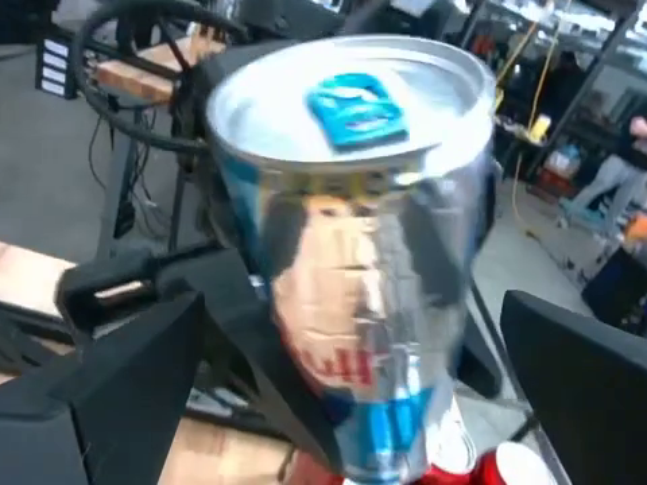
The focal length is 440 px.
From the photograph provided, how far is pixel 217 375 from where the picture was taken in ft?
0.54

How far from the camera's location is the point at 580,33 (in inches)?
149.81

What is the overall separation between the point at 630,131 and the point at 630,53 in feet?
2.20

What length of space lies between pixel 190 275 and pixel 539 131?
4309mm

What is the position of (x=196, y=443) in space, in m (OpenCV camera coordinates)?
(-0.132, 0.208, 0.452)

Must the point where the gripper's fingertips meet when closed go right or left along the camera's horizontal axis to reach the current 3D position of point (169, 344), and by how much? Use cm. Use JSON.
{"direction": "left", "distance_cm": 4.0}

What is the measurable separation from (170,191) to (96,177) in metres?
0.36

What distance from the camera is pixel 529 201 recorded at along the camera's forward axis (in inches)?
181.08

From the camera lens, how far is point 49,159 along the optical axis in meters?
2.17

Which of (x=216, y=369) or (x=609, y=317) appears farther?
(x=609, y=317)

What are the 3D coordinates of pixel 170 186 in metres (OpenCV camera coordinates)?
(-0.816, -0.299, 2.323)

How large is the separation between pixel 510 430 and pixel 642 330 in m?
1.75

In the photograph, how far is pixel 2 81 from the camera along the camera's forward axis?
2.70 m

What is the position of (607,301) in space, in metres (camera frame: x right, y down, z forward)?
(1.975, 0.407, 3.049)

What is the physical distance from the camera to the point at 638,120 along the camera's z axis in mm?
3874

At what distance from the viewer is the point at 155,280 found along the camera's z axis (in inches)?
6.23

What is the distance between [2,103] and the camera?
97.61 inches

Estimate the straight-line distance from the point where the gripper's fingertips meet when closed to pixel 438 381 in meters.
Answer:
0.03

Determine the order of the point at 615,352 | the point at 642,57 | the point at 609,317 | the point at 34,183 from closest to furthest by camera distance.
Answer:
the point at 615,352
the point at 34,183
the point at 609,317
the point at 642,57

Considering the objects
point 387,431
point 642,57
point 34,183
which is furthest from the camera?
point 642,57

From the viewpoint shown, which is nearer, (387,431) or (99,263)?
(387,431)

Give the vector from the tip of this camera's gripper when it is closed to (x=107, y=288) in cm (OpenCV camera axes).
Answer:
(-8.4, -0.1, 3.9)

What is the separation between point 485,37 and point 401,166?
452.3 cm

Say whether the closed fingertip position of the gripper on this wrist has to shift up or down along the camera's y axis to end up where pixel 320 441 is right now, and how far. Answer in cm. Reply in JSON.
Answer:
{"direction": "down", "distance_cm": 3.7}

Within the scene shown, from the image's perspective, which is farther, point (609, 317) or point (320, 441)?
point (609, 317)

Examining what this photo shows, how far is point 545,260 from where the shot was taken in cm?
362.0
